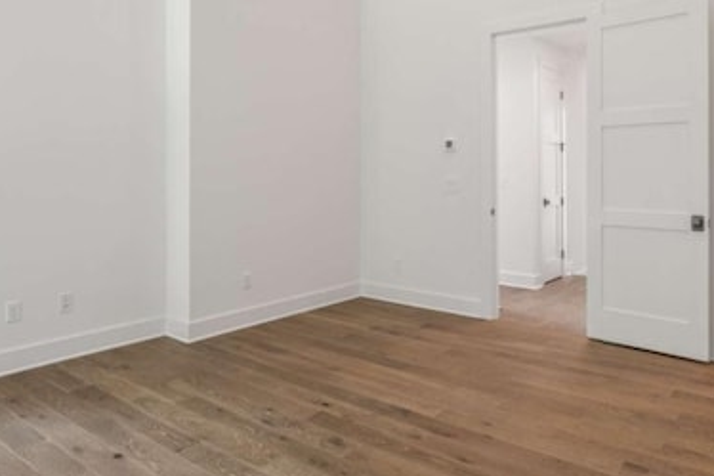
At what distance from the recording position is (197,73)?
4251 mm

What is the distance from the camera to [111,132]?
162 inches

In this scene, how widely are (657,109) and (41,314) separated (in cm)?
440

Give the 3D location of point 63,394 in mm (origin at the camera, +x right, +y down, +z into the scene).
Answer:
(-1682, 887, 3372)

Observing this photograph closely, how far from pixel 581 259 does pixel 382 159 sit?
3265 millimetres

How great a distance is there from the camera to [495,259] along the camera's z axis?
16.5 feet

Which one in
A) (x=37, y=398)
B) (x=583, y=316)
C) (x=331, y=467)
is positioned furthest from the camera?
(x=583, y=316)

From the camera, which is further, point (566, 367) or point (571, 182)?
point (571, 182)

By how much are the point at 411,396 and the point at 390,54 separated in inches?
136

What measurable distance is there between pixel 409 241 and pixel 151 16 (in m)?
2.97

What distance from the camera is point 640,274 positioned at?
4.10 m

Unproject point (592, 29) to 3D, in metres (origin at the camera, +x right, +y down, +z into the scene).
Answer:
(1.77, -1.57, 4.17)

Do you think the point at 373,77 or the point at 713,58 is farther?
the point at 373,77

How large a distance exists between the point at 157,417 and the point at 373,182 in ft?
10.8

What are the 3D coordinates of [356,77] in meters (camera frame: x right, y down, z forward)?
(-0.01, -1.65, 5.73)

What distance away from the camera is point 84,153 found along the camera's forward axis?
3.97 m

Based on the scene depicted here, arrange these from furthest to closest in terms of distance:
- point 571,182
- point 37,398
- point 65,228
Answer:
point 571,182 → point 65,228 → point 37,398

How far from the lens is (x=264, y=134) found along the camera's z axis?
15.8 ft

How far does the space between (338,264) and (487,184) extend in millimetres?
1680

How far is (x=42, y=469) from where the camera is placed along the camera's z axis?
2.55 meters

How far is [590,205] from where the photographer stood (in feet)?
14.1

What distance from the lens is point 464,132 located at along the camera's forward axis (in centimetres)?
502

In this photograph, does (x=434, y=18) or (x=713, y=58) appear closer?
(x=713, y=58)
